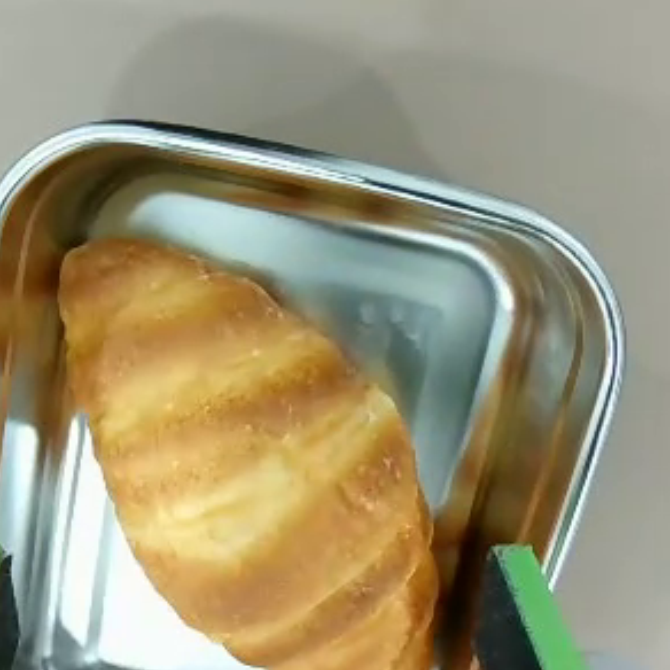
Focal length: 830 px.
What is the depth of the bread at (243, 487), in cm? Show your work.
Actual span: about 6.6 cm
Edge pixels: (125, 530), (406, 429)
Apparent span = sqrt((406 - 125)^2 + (530 - 429)^2) = 299 px
Distance = focal length * actual span / apparent span = 830 * 6.6 / 299 = 18.3 cm
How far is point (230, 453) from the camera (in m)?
0.169
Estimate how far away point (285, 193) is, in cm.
19.3
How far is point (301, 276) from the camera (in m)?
0.201
